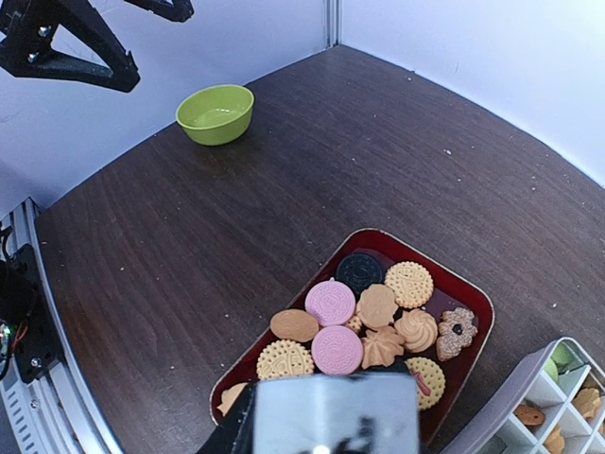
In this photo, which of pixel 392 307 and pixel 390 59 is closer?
pixel 392 307

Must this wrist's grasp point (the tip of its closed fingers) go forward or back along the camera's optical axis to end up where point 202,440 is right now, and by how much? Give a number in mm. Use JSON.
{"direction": "back", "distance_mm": 33}

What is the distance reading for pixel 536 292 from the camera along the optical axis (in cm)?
28.8

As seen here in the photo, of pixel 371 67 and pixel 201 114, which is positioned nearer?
pixel 201 114

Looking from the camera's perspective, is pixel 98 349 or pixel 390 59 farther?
pixel 390 59

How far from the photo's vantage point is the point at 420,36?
1.734 feet

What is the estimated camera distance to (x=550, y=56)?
1.187 feet

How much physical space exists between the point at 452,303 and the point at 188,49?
550 mm

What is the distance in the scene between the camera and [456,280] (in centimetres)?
28.6

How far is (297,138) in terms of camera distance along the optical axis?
0.442 metres

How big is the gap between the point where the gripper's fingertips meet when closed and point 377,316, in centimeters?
18.7

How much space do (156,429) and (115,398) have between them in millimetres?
53

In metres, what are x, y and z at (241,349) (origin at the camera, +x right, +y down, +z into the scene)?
(-0.060, 0.113, 0.272)

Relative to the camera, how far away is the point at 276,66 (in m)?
0.636

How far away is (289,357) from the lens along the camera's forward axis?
254 mm

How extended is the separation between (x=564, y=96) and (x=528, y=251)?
29.8 centimetres

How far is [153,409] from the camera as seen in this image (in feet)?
0.773

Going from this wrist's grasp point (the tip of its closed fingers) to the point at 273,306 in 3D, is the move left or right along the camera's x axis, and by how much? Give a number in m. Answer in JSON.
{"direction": "left", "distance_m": 0.034}

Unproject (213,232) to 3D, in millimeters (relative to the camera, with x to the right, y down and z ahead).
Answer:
(-106, 9, 351)

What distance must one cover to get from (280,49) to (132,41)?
32.0cm

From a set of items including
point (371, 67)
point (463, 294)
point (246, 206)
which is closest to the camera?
point (463, 294)

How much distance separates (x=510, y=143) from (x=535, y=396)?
1.276 feet

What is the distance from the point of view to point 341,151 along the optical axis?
423mm

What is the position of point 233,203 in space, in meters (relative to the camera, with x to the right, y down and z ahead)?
(-0.088, -0.024, 0.375)

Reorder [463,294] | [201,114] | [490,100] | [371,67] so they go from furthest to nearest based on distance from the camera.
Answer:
[371,67] → [490,100] → [201,114] → [463,294]

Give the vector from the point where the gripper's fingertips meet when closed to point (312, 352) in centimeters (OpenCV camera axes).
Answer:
(0.3, 5.4, 16.6)

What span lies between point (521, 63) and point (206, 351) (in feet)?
2.016
